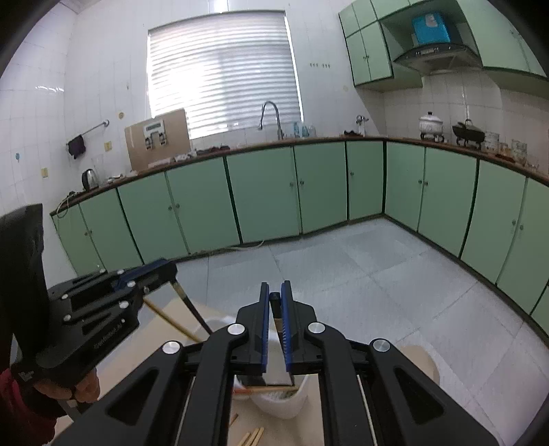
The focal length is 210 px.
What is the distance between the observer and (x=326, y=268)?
1341 millimetres

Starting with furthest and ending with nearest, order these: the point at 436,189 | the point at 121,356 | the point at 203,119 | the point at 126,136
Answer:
the point at 203,119
the point at 126,136
the point at 436,189
the point at 121,356

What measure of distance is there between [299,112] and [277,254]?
140.2cm

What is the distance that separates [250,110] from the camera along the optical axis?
1.74 metres

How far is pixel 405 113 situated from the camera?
169.6 centimetres

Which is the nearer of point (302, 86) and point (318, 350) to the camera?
point (318, 350)

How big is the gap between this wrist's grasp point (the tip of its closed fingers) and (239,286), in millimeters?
1209

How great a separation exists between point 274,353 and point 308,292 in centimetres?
98.8

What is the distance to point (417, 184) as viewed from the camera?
1343 millimetres

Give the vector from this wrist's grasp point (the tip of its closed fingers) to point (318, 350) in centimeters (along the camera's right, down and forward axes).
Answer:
(1.5, 0.7, -6.0)

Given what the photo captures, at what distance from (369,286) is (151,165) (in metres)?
1.79

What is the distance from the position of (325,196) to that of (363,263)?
0.62 metres

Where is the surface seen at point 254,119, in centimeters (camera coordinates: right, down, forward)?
(-18.7, -108.5, 178.3)

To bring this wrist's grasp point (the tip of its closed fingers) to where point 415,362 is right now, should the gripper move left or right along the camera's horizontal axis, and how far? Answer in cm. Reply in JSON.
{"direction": "right", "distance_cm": 23.5}

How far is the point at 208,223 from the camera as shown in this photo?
1524mm

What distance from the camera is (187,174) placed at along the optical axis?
4.409ft

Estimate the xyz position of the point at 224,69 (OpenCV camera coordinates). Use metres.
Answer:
(-0.468, -1.547, 1.503)

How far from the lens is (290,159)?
1.44 m

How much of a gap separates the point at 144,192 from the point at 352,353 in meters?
1.61

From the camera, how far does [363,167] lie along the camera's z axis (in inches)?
64.36

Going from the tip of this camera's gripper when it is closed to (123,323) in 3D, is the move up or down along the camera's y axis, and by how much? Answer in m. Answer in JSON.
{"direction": "down", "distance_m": 0.020}

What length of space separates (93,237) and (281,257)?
5.311 ft

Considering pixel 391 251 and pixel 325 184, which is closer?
pixel 391 251

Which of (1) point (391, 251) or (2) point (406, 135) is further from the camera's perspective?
(2) point (406, 135)

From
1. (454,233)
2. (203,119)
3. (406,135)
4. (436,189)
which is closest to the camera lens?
(454,233)

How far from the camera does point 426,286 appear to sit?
991 mm

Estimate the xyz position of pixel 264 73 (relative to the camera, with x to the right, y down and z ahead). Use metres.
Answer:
(-0.101, -1.545, 1.601)
